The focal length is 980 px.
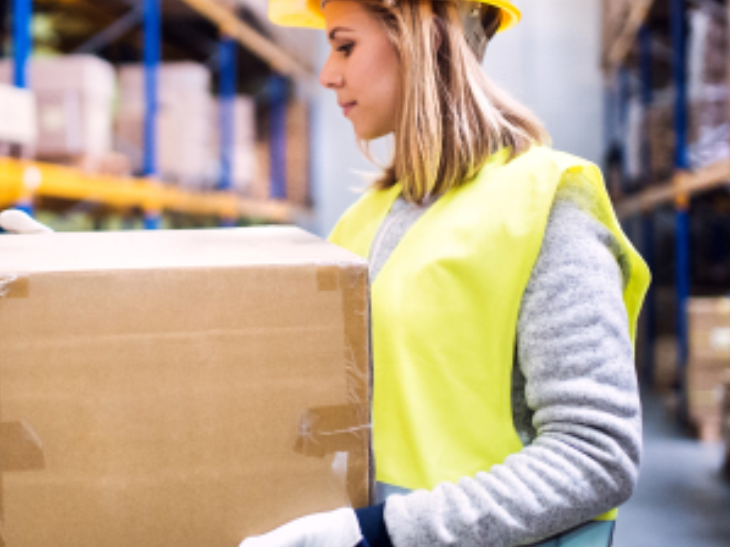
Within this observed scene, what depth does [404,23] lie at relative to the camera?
1.52m

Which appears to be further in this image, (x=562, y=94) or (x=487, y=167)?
(x=562, y=94)

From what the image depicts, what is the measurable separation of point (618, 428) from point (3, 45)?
8.55 meters

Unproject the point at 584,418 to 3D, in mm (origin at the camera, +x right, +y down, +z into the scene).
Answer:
(276, 183, 1301)

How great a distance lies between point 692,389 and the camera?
8593 millimetres

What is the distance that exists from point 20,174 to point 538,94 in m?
9.40

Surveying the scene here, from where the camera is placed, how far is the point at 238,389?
124 centimetres

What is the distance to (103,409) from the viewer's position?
3.94 ft

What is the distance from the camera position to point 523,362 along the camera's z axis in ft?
4.52

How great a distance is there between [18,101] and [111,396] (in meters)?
4.78

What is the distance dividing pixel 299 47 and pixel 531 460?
39.7 feet

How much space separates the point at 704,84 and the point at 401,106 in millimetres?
7064

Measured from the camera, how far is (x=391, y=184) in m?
1.77

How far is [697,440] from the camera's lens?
8441 millimetres

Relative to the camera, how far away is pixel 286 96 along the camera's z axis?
539 inches

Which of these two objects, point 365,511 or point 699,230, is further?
point 699,230

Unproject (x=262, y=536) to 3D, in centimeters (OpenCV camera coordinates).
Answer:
(-13, 33, 125)

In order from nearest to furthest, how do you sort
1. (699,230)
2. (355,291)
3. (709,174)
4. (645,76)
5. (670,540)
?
(355,291)
(670,540)
(709,174)
(645,76)
(699,230)

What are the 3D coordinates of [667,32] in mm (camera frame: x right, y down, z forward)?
(3532, -2839, 11803)

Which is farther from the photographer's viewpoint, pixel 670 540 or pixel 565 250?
pixel 670 540

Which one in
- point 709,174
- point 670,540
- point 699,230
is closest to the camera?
point 670,540

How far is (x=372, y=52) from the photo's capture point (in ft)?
5.12

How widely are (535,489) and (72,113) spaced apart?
5530mm
